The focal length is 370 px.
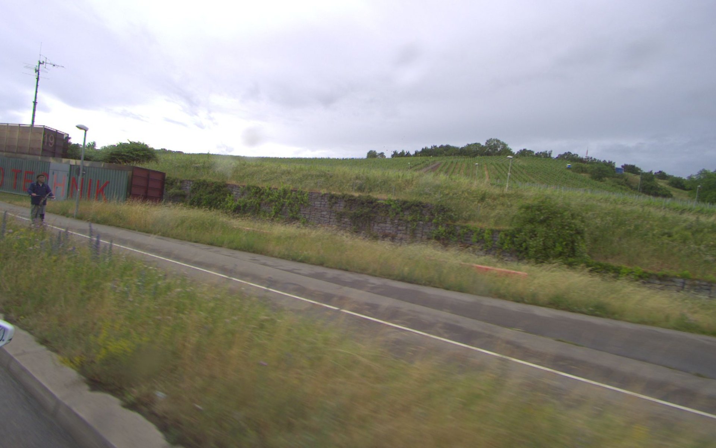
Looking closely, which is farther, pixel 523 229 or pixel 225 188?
pixel 225 188

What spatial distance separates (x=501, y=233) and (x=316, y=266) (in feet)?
34.0

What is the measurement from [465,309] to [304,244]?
7.61 metres

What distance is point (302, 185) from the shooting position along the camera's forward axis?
25963mm

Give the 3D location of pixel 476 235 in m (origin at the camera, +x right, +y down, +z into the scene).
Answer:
(5.87, 0.07, 18.56)

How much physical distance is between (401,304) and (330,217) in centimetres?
1507

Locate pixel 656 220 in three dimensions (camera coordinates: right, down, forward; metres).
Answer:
(15.87, -0.67, 19.65)

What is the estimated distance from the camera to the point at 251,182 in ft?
90.6

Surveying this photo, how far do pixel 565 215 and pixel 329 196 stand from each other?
1317cm

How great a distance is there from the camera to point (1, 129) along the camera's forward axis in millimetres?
29597

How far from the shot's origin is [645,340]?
8.14m

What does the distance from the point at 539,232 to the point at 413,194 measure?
8.38 m

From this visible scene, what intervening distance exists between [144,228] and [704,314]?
1976 centimetres

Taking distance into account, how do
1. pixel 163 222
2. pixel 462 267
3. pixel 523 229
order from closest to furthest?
pixel 462 267
pixel 163 222
pixel 523 229

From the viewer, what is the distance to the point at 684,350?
306 inches

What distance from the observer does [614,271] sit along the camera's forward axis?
50.8ft

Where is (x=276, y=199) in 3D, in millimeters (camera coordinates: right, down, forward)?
(-5568, -2207, 24660)

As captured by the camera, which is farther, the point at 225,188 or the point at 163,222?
the point at 225,188

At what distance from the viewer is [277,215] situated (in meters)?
24.4

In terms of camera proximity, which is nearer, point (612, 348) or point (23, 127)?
point (612, 348)

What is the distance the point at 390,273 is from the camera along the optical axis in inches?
474

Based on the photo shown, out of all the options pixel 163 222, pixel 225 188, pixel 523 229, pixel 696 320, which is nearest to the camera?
pixel 696 320

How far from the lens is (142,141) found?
35286 millimetres
